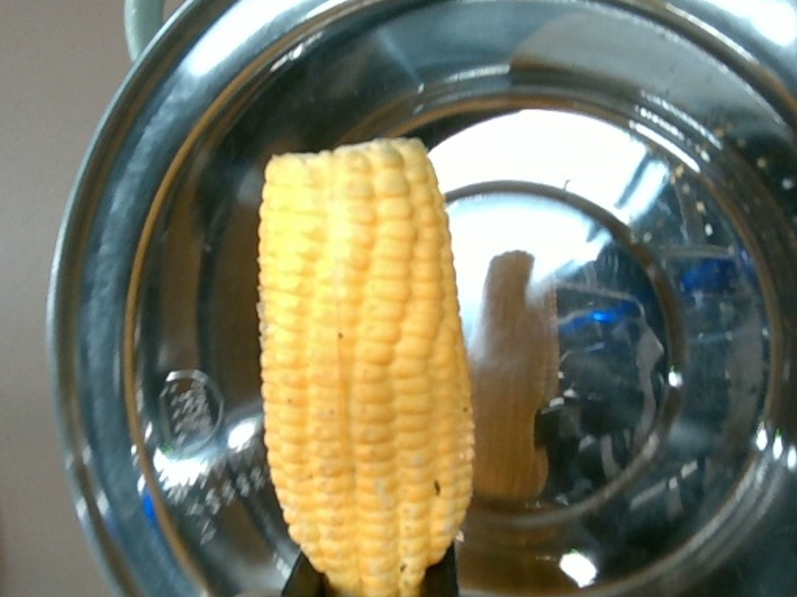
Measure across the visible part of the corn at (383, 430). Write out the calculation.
Real size ≈ 4.3 cm
Edge pixels: (264, 439), (471, 425)
Size in the image = sqrt((471 - 264)^2 + (439 - 425)^2) = 207 px
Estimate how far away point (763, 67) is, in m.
0.159
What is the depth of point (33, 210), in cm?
34.3
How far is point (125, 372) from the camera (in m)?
0.207
